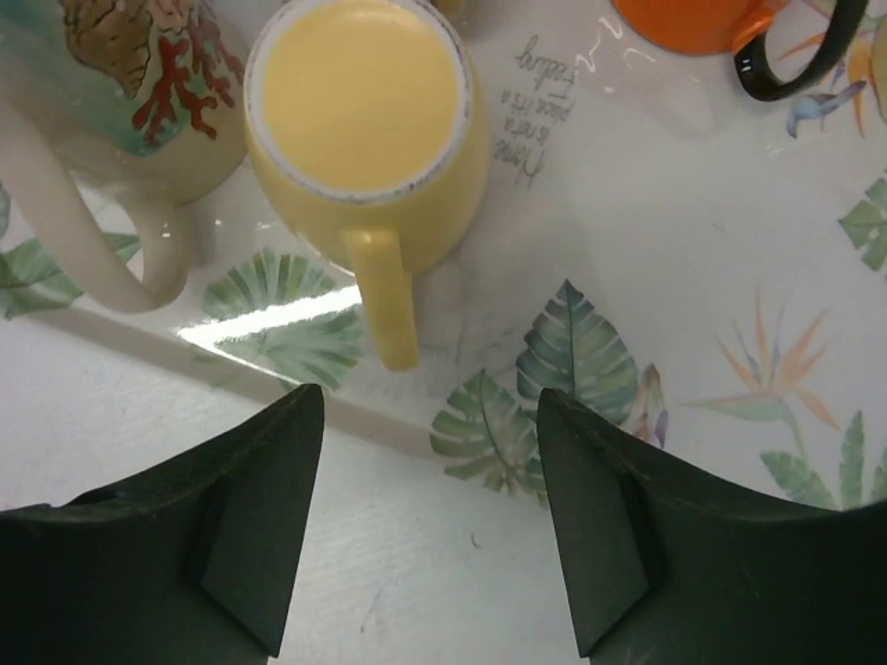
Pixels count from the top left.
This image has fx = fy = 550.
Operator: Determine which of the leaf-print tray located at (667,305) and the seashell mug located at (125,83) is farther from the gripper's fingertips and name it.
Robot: The leaf-print tray
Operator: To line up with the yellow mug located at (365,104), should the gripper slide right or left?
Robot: Left
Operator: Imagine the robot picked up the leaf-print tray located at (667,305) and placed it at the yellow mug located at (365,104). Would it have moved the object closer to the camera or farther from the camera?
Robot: Closer
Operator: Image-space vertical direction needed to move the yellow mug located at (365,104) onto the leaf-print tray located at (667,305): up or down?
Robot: Down
